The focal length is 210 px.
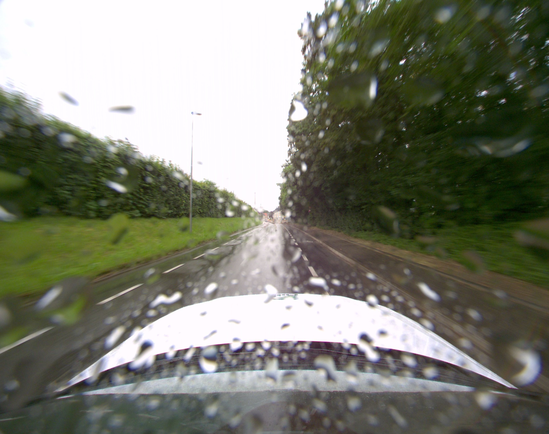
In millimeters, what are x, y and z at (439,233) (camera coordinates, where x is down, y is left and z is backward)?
(515, -4697, -5998)

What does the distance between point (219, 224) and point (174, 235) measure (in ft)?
32.1

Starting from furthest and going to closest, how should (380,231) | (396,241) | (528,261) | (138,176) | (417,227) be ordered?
(138,176) → (380,231) → (396,241) → (417,227) → (528,261)

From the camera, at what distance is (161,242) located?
363 inches

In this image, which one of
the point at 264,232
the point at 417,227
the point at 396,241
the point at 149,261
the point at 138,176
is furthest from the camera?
the point at 264,232

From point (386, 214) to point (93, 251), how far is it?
447 inches

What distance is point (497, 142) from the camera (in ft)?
15.5

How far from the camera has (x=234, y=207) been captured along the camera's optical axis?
3813cm

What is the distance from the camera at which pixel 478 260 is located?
16.1 ft

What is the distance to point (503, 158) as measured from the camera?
4.56 meters

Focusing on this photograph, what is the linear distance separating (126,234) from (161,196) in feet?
20.3

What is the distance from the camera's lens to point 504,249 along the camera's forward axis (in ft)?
14.7

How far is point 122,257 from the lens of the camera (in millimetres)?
6490

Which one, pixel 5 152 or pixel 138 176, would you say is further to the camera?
pixel 138 176

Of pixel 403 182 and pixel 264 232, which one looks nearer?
pixel 403 182

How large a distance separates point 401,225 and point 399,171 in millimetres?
2323

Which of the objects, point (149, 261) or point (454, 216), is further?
point (149, 261)

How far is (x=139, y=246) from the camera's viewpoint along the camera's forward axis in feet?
24.9

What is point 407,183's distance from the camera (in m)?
6.95

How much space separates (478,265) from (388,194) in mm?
4244

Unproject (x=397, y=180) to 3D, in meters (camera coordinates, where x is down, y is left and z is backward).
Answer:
(-1.28, -4.33, -7.47)

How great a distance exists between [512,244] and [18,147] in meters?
13.5

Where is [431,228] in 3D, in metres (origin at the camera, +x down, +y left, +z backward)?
(0.43, -5.18, -6.96)
